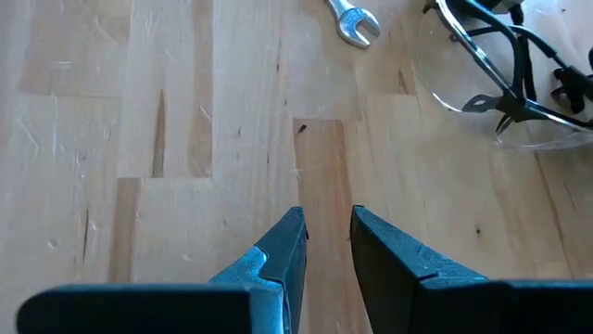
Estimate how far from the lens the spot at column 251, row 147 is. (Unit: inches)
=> About 6.3 in
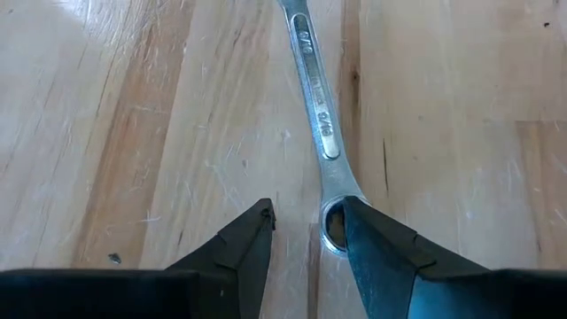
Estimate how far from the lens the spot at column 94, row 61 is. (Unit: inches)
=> About 4.2 in
